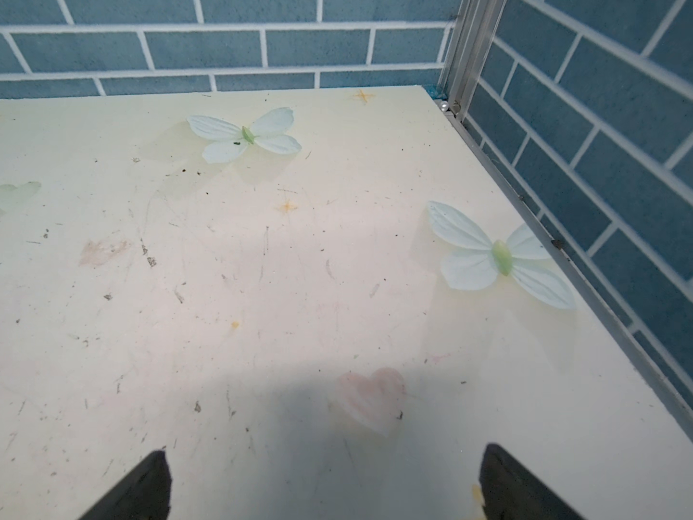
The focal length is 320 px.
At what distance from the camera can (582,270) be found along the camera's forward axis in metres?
0.310

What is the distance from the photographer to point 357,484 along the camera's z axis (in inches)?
5.62

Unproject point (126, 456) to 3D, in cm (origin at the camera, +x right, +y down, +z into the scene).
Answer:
(-10.1, 8.4, 13.6)

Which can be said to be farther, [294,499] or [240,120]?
[240,120]

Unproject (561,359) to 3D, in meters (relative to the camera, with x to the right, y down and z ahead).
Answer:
(0.123, 0.054, 0.198)

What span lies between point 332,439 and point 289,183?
7.43 inches

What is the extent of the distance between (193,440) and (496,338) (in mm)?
174

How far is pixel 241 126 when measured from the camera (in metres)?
0.317

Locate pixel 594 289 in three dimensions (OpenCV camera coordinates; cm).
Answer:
(21.0, 2.4, 29.8)

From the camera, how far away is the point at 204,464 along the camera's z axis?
13.8 centimetres

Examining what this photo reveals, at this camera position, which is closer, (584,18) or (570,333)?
(570,333)

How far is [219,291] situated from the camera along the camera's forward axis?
7.75 inches

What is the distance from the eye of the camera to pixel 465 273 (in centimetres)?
23.1

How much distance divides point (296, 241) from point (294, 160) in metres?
0.094

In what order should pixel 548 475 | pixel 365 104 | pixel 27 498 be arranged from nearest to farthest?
1. pixel 27 498
2. pixel 548 475
3. pixel 365 104

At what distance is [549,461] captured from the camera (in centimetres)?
16.1

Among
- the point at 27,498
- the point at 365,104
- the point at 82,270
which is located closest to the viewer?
the point at 27,498

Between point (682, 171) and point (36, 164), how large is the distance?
18.81 inches

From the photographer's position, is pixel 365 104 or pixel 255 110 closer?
pixel 255 110

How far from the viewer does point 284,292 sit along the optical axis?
0.203 meters

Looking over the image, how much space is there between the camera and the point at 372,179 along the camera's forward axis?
0.942 feet

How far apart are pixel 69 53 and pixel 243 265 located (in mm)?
315

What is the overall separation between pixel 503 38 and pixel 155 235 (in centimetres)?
39.8
